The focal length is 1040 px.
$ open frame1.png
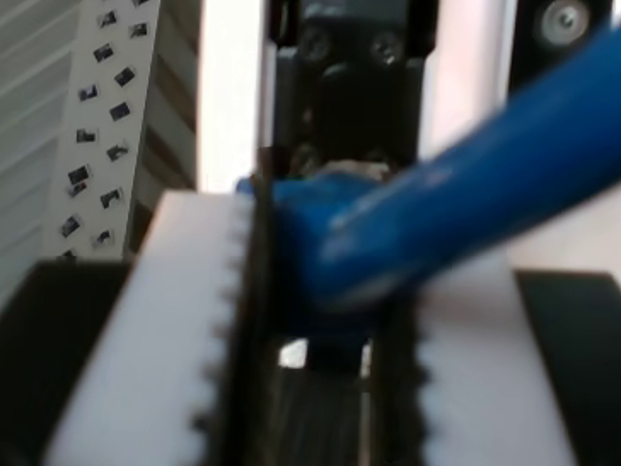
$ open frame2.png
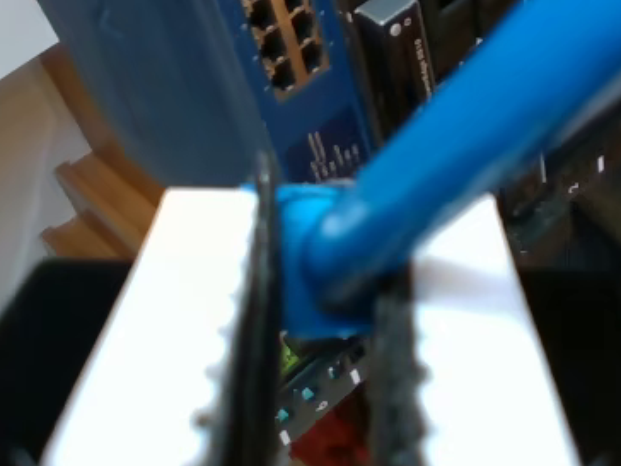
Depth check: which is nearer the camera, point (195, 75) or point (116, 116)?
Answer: Point (195, 75), by the look of it.
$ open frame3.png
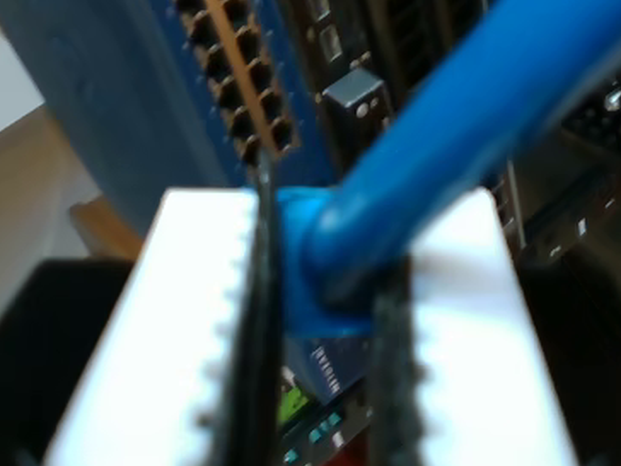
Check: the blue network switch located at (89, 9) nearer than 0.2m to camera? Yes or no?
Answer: no
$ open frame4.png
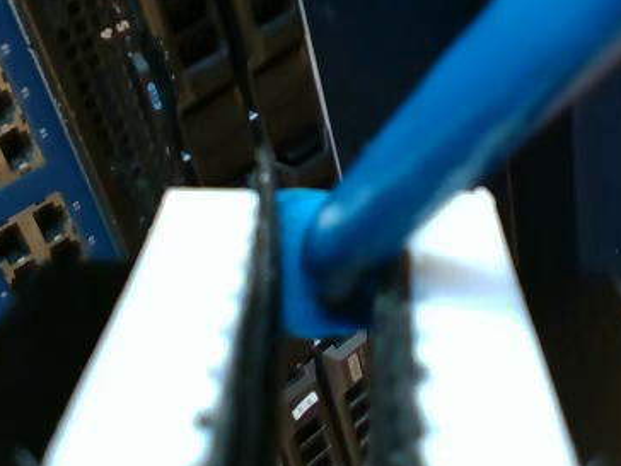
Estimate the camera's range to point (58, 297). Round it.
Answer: Around 0.1m.
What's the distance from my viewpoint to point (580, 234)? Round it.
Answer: I'd say 0.5m.
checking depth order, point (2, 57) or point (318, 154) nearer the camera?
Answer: Point (2, 57) is closer.
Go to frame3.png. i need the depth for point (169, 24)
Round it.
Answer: 0.3m from the camera.
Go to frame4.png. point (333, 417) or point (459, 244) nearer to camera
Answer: It looks like point (459, 244) is nearer.
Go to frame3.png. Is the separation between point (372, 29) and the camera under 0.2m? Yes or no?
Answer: no
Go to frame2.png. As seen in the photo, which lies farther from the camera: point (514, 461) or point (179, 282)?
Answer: Point (179, 282), by depth.
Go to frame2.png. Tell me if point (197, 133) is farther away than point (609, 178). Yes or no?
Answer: no
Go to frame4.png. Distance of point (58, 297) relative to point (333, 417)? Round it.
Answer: They're about 0.4m apart.
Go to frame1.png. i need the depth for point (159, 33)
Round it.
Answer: Looks like 3.4m.
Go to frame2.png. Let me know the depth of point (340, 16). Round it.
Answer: It's roughly 0.4m from the lens.
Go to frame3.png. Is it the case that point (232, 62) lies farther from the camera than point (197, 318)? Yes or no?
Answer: yes
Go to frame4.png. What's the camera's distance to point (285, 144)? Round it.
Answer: 0.4m.
